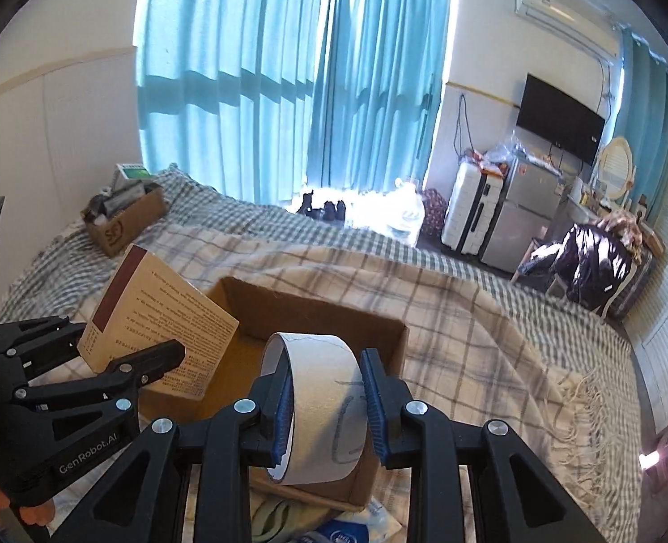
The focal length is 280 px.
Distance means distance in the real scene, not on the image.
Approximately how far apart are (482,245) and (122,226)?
6.412 feet

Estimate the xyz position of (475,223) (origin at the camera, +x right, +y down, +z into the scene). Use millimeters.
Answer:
(920, -321, 1610)

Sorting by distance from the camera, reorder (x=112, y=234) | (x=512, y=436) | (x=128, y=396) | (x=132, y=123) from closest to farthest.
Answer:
(x=512, y=436) < (x=128, y=396) < (x=112, y=234) < (x=132, y=123)

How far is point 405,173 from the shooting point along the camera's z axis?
210.3 cm

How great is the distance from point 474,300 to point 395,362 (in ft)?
0.698

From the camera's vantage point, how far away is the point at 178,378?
0.154m

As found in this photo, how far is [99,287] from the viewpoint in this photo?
0.385 m

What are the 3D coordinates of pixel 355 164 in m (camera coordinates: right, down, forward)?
(0.177, -0.901, 2.192)

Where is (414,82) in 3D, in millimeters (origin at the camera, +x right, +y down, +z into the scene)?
(609, -1433, 1667)

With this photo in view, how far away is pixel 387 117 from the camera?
1.881m

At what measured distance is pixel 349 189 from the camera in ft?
7.644

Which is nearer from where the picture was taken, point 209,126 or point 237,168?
point 209,126

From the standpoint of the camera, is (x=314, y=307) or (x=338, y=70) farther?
(x=338, y=70)

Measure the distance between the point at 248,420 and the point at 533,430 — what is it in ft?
1.163

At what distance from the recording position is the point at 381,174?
217.5 cm

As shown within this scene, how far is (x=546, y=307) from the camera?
44.9 centimetres

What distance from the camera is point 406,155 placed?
202.2cm

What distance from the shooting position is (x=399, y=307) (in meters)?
0.409

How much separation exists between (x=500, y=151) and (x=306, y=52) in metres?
1.484

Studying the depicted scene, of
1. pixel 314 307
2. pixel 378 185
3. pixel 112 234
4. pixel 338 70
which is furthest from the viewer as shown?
pixel 378 185

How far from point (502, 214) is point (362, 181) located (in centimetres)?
118.4

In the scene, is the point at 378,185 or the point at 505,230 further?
the point at 378,185

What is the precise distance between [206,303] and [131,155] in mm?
846
